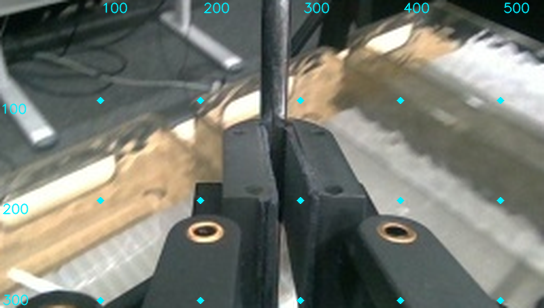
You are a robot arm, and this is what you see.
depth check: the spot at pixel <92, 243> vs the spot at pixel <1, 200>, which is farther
Of the spot at pixel <92, 243> and the spot at pixel <1, 200>, the more remote from the camera is the spot at pixel <92, 243>.
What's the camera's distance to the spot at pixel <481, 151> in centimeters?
The spot at pixel <481, 151> appears at a camera distance of 39.0 cm.
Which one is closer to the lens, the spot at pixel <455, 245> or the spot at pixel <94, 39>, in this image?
Weighing the spot at pixel <455, 245> against the spot at pixel <94, 39> for camera distance, the nearer is the spot at pixel <455, 245>.
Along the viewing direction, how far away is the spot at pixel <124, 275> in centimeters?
As far as I can tell, the spot at pixel <124, 275> is 31.1 cm from the camera.
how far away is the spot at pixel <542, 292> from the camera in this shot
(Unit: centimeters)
The distance between the camera and the spot at pixel <542, 292> comes out to 35.0 cm.
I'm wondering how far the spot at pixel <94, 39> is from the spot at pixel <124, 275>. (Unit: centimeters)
The distance from the spot at pixel <124, 275> to the spot at pixel <94, 39> is 166.6 cm.
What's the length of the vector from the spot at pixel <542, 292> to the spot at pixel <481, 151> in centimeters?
The 3D distance between the spot at pixel <542, 292> and the spot at pixel <481, 151> comes to 11.0 cm.
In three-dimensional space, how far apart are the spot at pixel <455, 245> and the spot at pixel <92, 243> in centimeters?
The estimated distance from the spot at pixel <92, 243> to the spot at pixel <455, 245> is 27.3 cm.
